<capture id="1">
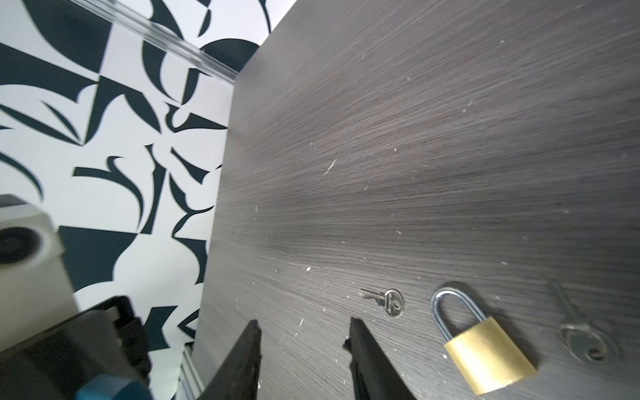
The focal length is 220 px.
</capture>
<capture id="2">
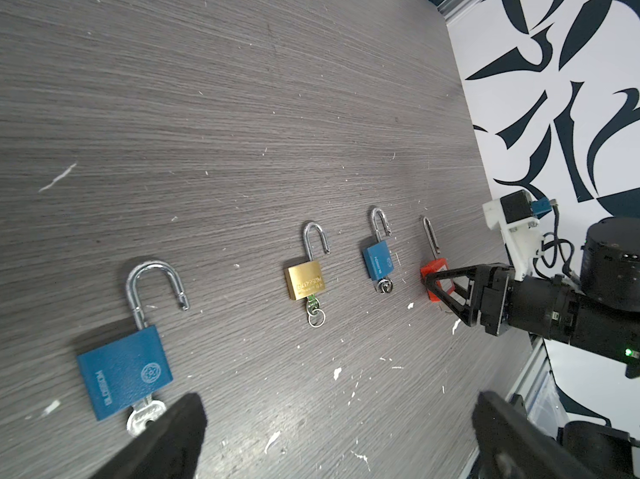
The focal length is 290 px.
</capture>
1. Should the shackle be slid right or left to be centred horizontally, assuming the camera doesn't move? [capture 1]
left
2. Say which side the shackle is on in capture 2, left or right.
left
